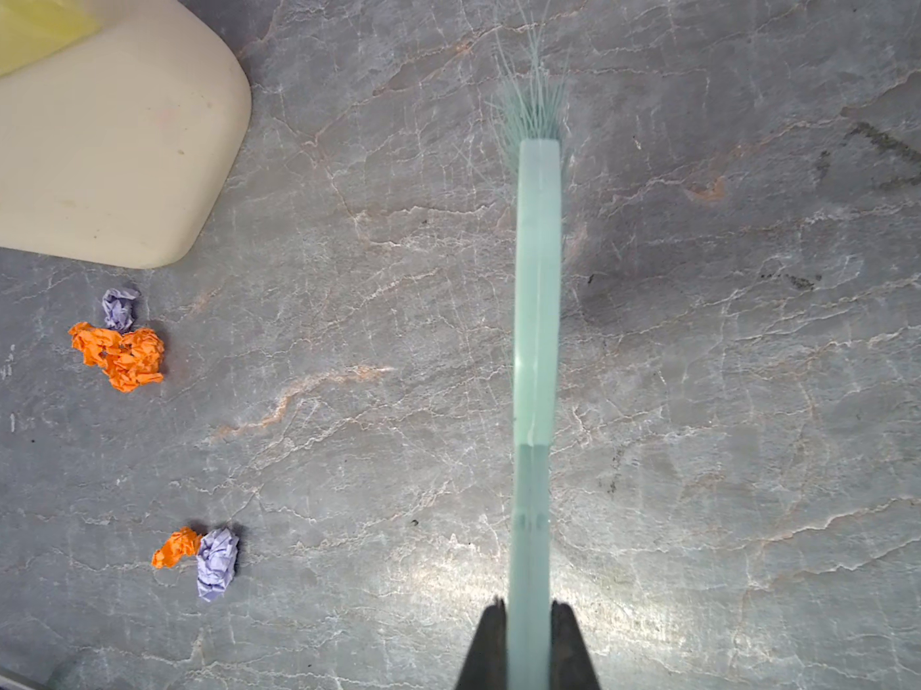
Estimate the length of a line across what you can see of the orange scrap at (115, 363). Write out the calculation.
Real size ≈ 4.3 cm
Opposite edges: (113, 386), (118, 332)
Apparent size = √((118 − 113)² + (386 − 332)²) = 54 px
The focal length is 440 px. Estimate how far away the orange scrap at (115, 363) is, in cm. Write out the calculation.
Depth = focal length × real size ÷ apparent size = 440 × 4.3 ÷ 54 = 35.0 cm
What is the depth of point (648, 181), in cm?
25.1
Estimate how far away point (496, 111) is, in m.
0.279
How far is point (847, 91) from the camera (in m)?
0.222
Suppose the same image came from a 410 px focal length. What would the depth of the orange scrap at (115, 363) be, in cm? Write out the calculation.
Depth = focal length × real size ÷ apparent size = 410 × 4.3 ÷ 54 = 32.6 cm
